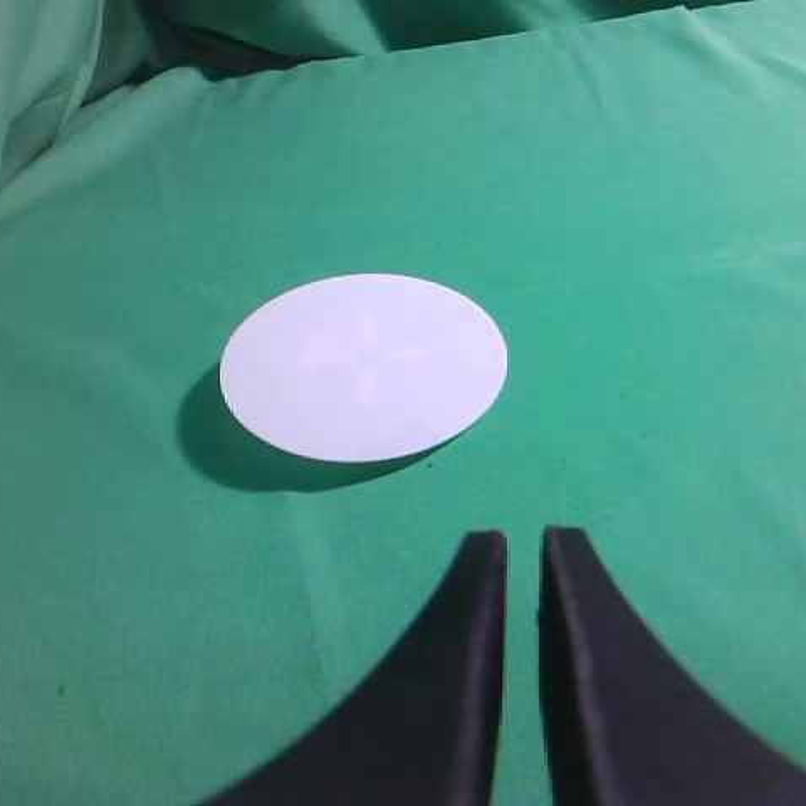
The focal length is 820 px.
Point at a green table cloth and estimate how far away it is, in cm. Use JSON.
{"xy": [689, 205], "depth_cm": 43.6}
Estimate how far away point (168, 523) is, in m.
0.30
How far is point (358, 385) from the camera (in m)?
0.34
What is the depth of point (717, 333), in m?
0.35
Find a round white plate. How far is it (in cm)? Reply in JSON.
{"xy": [356, 368], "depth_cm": 34.7}
